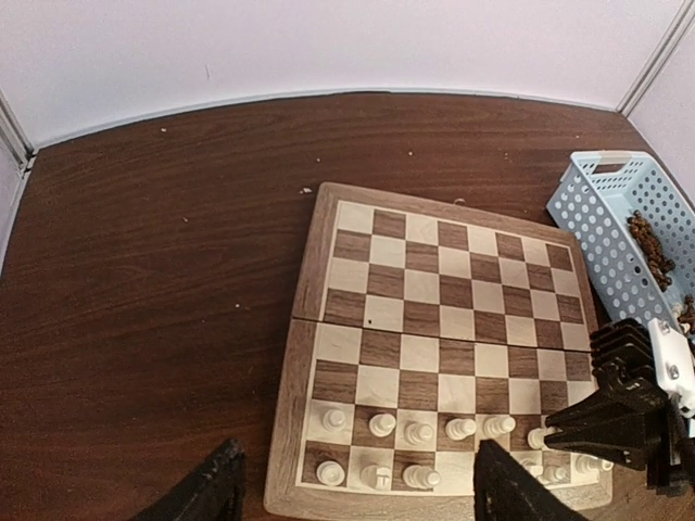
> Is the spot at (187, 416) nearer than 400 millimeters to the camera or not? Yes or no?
Yes
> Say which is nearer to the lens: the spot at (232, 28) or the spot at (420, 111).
The spot at (232, 28)
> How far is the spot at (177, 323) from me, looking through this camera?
~280 millimeters
